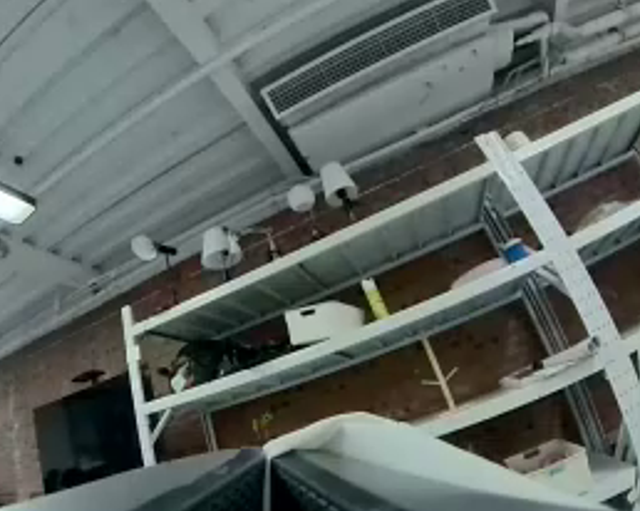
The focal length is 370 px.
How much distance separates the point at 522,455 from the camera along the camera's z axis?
53.85 inches

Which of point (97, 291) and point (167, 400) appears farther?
point (97, 291)

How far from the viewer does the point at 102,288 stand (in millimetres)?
2642

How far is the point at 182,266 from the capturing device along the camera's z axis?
8.628 feet

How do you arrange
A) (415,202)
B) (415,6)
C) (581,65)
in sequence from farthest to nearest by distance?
(581,65)
(415,6)
(415,202)

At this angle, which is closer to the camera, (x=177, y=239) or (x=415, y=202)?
(x=415, y=202)

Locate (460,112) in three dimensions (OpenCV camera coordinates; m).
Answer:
(0.851, -0.850, 2.160)

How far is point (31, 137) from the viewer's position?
161.2 centimetres

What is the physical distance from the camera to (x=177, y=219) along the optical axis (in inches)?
108.12

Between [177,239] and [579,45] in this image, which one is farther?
[177,239]

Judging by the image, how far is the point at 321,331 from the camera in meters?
1.50

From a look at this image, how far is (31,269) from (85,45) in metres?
1.93

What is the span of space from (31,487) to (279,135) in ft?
11.67

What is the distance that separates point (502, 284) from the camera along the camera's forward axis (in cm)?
134.5

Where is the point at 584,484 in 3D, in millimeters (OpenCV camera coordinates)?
(905, 742, 1023)

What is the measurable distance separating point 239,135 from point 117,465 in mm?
2134

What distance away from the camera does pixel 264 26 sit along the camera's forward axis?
1.67 metres

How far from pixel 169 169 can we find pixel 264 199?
2.129ft

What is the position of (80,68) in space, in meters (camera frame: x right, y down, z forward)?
(-1.099, -0.909, 1.446)

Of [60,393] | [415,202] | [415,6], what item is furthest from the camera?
[60,393]

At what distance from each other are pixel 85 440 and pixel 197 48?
2301mm

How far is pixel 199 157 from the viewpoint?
7.471ft

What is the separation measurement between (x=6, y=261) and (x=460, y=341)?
3.11 m
